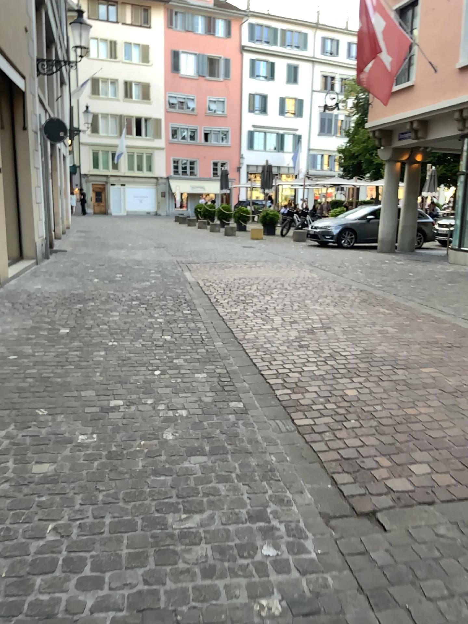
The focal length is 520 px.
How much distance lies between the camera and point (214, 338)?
497cm

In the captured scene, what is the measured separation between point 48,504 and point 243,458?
38.5 inches

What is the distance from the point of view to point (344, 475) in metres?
2.56

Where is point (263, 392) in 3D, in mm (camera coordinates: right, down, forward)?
(215, 621, 3701)

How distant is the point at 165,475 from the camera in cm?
249

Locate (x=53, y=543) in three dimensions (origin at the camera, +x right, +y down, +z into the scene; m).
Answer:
(-0.67, 0.89, 1.95)

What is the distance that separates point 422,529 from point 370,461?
585 millimetres

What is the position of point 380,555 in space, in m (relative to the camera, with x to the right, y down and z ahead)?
(0.56, 0.95, 1.97)

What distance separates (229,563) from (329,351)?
294 cm

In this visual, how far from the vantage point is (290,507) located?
2.28 metres

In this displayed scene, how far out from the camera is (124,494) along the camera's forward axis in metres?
2.31

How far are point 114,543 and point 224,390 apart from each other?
182cm

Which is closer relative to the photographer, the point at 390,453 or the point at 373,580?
the point at 373,580

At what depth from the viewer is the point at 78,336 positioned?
188 inches

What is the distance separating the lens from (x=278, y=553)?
6.44 ft

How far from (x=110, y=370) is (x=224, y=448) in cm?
150

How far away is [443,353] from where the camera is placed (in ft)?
15.0

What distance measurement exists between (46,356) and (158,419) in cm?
155

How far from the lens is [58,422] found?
305cm
